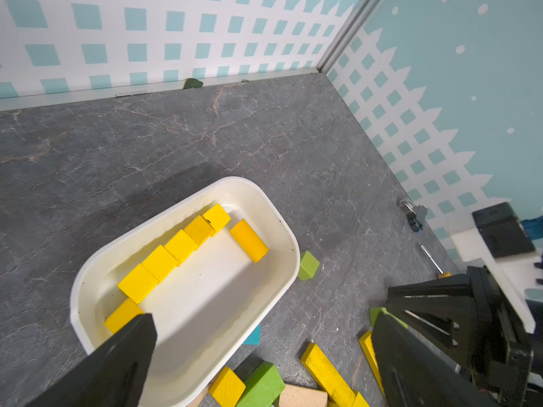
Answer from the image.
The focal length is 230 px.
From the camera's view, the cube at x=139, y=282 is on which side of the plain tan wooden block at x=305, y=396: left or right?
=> Left.
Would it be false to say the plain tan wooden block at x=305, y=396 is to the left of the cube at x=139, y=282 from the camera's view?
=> Yes.
